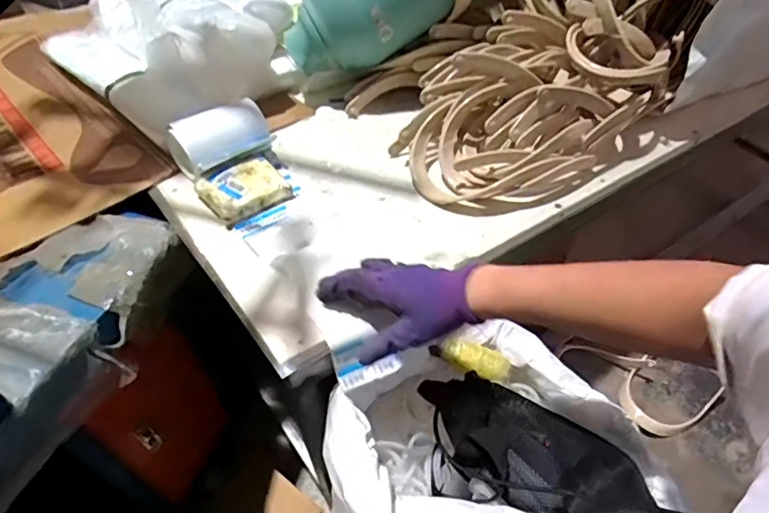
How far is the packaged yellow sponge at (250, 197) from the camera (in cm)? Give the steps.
Edge pixels: (206, 206), (282, 170)
Actual span ≈ 11.0 cm
Span in the image = √((282 − 206)² + (206 − 170)²) = 84 px
Focal length ≈ 510 px
Depth = focal length × actual span / span in the image = 510 × 11.0 / 84 = 66.8 cm
